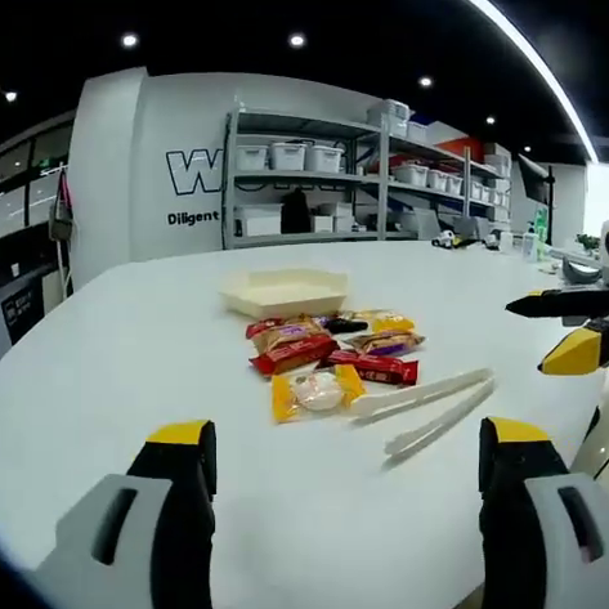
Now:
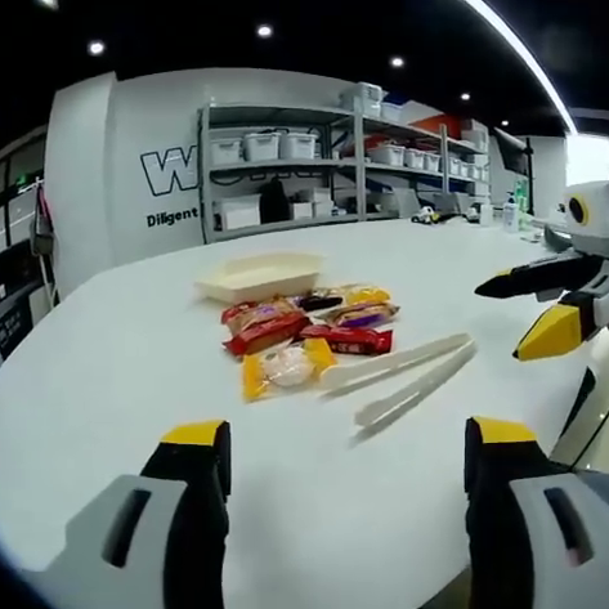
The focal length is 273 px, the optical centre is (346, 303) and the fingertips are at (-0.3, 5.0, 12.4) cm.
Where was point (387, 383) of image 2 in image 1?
[412, 413]
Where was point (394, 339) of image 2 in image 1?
[420, 370]
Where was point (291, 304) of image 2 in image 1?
[317, 325]
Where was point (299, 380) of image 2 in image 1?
[329, 406]
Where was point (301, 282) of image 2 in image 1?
[328, 304]
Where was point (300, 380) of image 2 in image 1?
[330, 406]
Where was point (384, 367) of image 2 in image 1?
[410, 398]
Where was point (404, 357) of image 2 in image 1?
[429, 389]
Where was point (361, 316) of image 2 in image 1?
[387, 344]
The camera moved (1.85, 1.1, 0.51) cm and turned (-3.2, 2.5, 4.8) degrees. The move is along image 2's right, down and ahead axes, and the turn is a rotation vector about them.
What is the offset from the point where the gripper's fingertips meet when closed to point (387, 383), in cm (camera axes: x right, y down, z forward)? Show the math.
Match in image 1: (412, 413)
Lens distortion: too large to triangulate
Depth by eye ≈ 19.6 cm
Right of the camera ≈ 3.1 cm
Down from the camera ≈ 5.9 cm
Offset = (right, down, depth) - fingertips = (3.1, 5.9, 19.6) - (-0.3, 5.0, 12.4) = (3.4, 0.9, 7.2) cm
Between the fingers? no
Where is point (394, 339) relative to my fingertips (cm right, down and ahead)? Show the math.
Match in image 1: (420, 370)
Lens distortion: too large to triangulate
Depth by eye ≈ 25.7 cm
Right of the camera = (x - centre x) * depth / focal length = (394 - 346) * 25.7 / 273 = 4.5 cm
Down from the camera = (y - centre y) * depth / focal length = (339 - 303) * 25.7 / 273 = 3.4 cm
Offset = (right, down, depth) - fingertips = (4.5, 3.4, 25.7) - (-0.3, 5.0, 12.4) = (4.8, -1.6, 13.3) cm
Between the fingers? no
